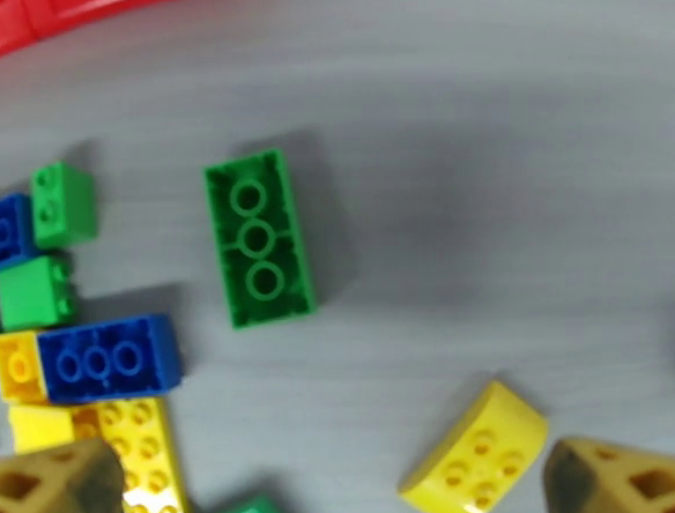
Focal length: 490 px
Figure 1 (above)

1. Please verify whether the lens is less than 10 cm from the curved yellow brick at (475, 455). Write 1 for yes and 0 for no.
0
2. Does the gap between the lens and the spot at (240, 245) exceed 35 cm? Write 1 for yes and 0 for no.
0
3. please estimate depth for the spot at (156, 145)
Around 20.6 cm
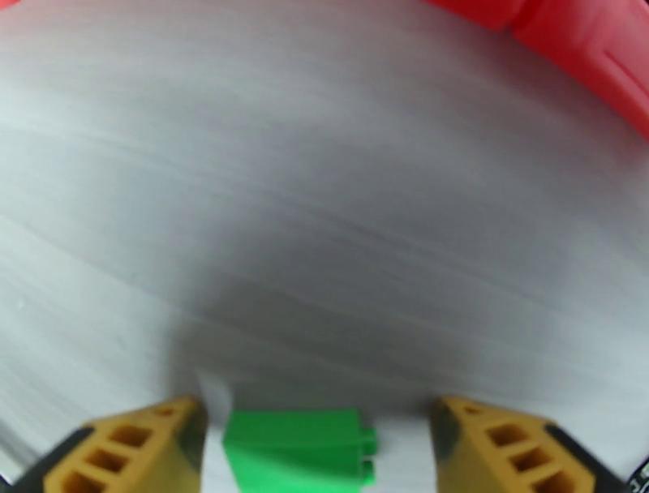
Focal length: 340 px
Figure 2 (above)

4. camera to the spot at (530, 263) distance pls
Around 8.1 cm
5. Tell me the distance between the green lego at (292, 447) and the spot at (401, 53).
Around 10.4 cm
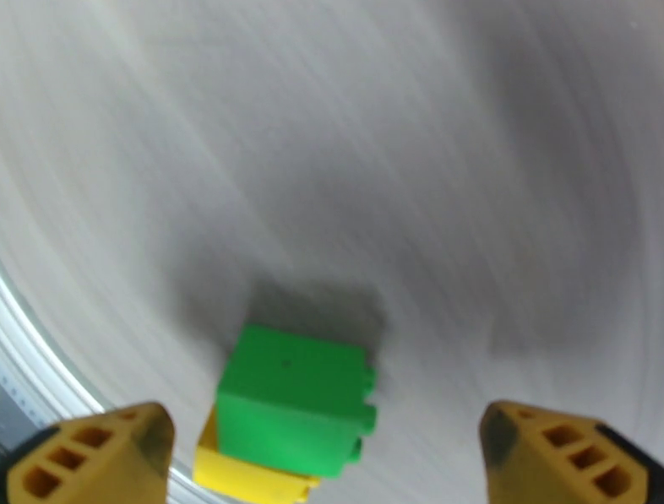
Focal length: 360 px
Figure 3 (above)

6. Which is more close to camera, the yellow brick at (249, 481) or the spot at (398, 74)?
The spot at (398, 74)
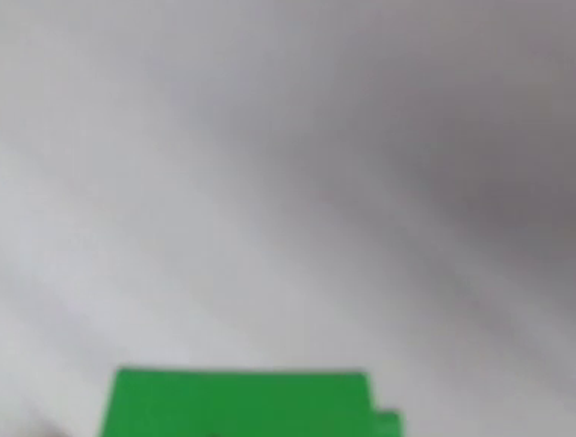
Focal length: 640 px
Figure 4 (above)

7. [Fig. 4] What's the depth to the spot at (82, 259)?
Around 18.7 cm
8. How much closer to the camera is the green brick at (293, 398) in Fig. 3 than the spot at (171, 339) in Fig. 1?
10.8 cm
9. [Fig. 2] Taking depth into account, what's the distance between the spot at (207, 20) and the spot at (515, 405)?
Around 15.1 cm
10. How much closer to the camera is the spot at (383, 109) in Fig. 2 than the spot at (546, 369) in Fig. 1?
11.2 cm
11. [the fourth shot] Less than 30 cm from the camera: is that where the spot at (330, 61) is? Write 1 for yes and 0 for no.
1
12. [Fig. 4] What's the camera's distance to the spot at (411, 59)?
Around 17.9 cm
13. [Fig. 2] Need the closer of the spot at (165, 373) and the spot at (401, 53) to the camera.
The spot at (401, 53)
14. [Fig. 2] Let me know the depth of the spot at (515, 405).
Around 9.3 cm
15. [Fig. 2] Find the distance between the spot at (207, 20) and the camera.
Around 6.8 cm
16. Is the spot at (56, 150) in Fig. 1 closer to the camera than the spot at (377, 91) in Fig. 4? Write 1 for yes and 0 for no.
0
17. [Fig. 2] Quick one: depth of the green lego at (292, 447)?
Around 7.8 cm
